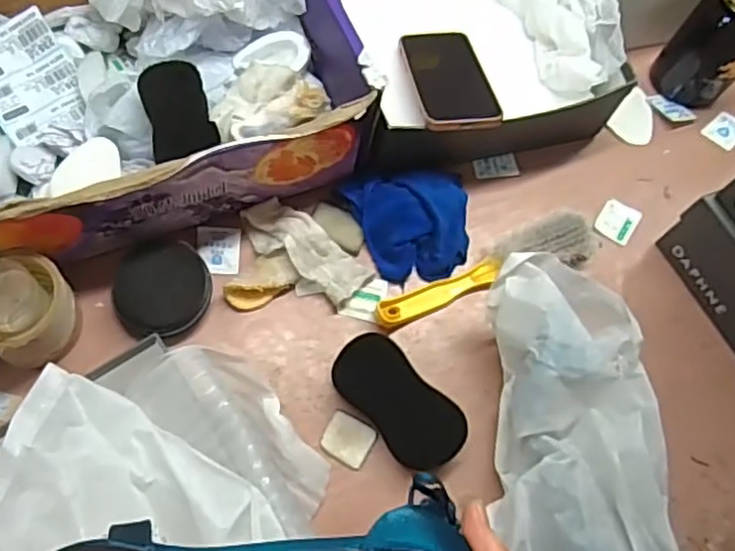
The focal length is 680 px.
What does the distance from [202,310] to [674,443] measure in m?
0.441

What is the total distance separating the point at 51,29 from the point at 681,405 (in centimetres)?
73.0

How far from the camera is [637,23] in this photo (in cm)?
82.2

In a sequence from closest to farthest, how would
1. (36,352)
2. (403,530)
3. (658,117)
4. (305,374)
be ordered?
1. (403,530)
2. (36,352)
3. (305,374)
4. (658,117)

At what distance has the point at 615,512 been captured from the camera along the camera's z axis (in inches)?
22.68

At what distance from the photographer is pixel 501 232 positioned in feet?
2.348

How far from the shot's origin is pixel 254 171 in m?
0.619

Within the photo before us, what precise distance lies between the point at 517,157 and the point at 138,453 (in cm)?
49.8

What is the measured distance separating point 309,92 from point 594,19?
304 millimetres

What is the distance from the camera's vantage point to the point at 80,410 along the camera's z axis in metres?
0.496

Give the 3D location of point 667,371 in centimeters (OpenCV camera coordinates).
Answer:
(27.1, 8.7, 69.2)

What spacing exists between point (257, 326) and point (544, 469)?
0.901 feet

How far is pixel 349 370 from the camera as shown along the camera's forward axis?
640 millimetres

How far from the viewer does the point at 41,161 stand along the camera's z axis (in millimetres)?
637

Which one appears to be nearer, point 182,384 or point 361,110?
point 182,384

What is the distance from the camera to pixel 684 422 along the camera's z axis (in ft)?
2.221

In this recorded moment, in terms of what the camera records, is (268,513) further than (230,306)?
No

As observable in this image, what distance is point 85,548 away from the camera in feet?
1.097

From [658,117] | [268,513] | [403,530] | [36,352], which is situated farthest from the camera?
[658,117]

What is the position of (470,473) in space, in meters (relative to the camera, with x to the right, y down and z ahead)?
(0.083, 0.168, 0.621)

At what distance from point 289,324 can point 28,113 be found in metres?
0.356

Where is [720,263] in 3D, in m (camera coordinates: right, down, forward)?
(0.318, -0.014, 0.689)

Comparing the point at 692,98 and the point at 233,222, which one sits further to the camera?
the point at 692,98
